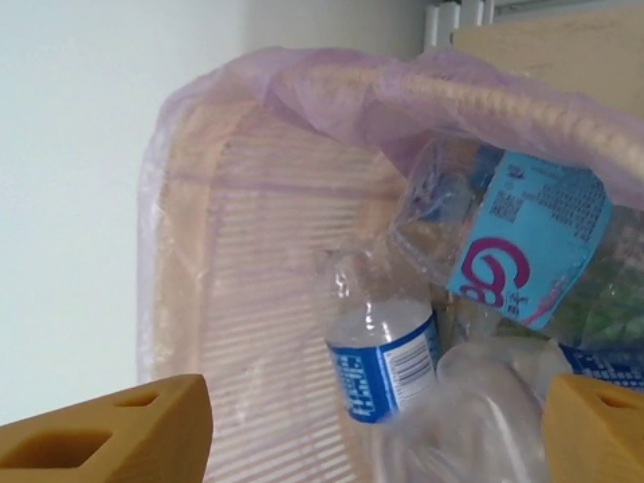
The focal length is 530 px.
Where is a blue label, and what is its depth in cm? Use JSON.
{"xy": [383, 380], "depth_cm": 25.6}
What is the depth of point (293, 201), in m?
0.27
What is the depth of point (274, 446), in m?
0.29
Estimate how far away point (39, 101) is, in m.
0.39
